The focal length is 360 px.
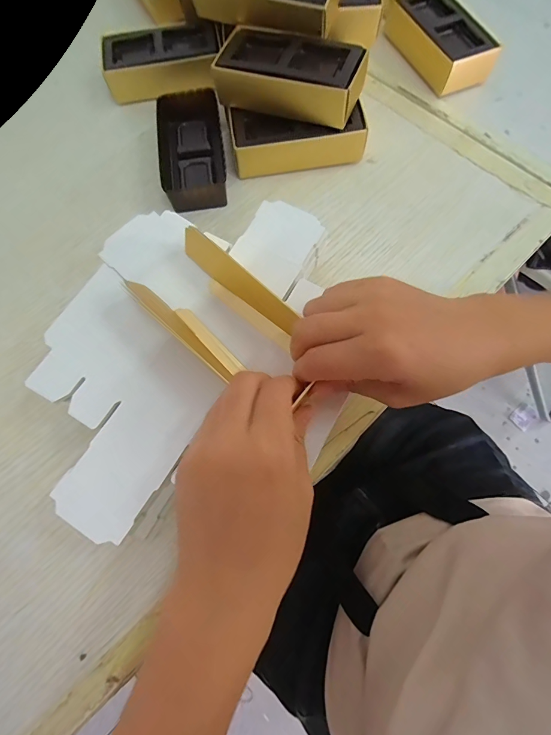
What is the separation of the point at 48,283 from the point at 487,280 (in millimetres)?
364

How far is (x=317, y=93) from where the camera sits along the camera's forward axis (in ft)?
0.911

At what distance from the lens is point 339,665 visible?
32.2 cm

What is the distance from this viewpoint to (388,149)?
33.6cm

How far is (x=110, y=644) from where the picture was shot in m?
0.221

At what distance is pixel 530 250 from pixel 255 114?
26.1 centimetres

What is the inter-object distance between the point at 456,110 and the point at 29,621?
54.1 centimetres

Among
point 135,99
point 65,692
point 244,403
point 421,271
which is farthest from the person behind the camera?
point 135,99

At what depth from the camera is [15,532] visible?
0.241 metres

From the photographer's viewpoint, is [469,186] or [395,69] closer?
[469,186]

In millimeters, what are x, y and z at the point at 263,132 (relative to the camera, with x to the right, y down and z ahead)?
(-11, -203, 309)

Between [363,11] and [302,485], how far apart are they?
0.399 meters

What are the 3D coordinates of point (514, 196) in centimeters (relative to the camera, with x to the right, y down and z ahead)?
(21.1, -15.1, 31.6)

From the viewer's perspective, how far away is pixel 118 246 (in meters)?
0.259

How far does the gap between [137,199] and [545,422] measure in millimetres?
1086

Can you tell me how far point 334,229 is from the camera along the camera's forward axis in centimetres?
31.1

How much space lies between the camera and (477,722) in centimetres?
18.4

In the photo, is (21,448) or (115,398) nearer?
(115,398)

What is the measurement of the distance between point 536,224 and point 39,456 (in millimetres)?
437

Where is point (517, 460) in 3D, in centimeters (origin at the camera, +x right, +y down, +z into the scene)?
(63.0, 24.2, 93.1)

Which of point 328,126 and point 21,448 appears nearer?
point 21,448

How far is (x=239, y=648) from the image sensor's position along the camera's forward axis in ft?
0.491

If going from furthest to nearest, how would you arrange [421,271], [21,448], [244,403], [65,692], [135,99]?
[135,99]
[421,271]
[21,448]
[65,692]
[244,403]
